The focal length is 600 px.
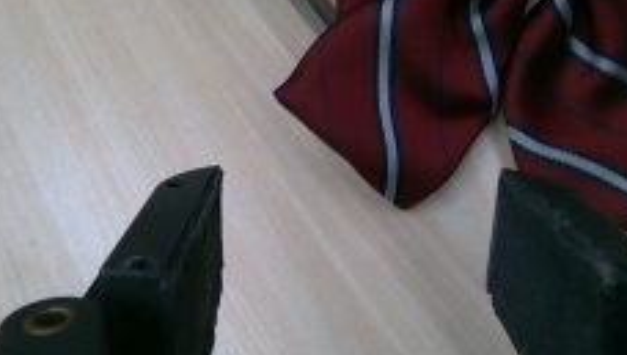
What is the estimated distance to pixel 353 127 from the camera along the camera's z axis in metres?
0.188

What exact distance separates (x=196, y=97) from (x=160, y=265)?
0.161 metres

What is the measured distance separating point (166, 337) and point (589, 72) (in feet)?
0.579

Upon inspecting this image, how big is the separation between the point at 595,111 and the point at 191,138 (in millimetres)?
142

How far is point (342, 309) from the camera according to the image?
0.200 metres

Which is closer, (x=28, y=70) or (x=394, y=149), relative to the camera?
(x=394, y=149)

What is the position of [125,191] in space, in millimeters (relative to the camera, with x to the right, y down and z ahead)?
(-70, 5, 221)

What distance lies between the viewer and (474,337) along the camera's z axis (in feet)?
0.630

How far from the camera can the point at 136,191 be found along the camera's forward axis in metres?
0.221

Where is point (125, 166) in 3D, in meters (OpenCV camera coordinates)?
(-0.071, -0.004, 0.224)

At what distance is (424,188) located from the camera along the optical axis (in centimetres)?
19.8

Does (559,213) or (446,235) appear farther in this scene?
(446,235)

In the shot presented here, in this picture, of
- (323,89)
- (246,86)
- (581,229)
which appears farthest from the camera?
(246,86)

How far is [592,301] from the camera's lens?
0.074 meters

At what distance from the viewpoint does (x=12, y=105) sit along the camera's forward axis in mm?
239

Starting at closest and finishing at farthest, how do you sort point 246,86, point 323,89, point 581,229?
point 581,229 < point 323,89 < point 246,86

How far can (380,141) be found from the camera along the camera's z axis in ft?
0.625

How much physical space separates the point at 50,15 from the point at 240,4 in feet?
0.274

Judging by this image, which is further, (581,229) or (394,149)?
(394,149)

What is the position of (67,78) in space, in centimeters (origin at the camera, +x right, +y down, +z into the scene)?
(-10.0, -4.0, 23.9)

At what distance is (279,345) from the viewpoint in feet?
0.653

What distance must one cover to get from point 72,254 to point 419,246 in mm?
125

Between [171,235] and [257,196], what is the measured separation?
0.133 metres
